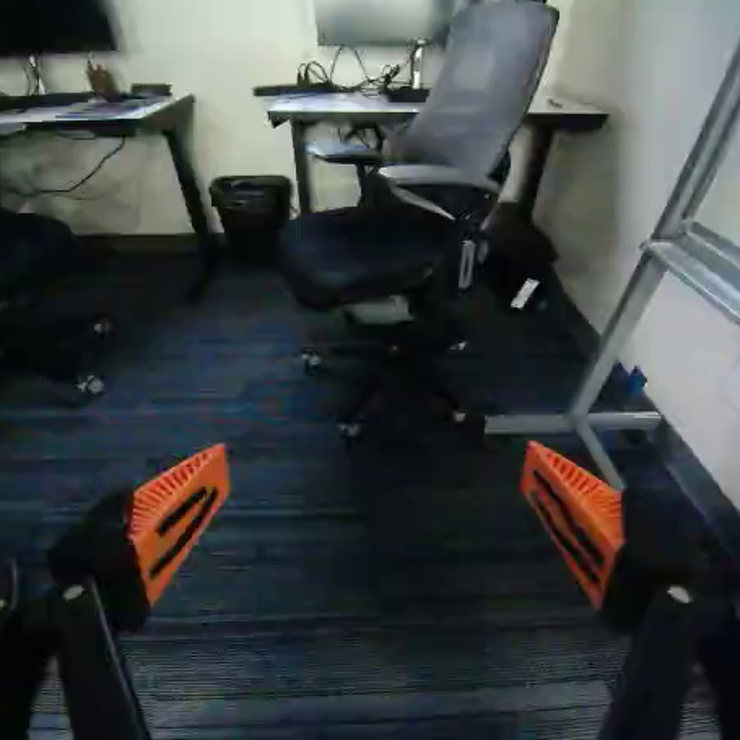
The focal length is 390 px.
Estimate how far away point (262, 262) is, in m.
2.079
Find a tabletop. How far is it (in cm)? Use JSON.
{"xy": [321, 104], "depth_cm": 145.6}
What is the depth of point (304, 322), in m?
1.694
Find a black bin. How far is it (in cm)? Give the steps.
Location: (256, 207)
Edge pixels: (250, 176), (250, 264)
Span in pixels = 264 - 176 = 88 px
Real span ~ 42.3 cm
Distance from the camera = focal length * real span / span in pixels = 390 * 42.3 / 88 = 187.5 cm
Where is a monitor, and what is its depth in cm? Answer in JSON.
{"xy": [387, 7], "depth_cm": 147.8}
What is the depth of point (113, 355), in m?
1.514
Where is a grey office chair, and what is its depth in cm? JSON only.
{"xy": [475, 98], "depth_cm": 87.6}
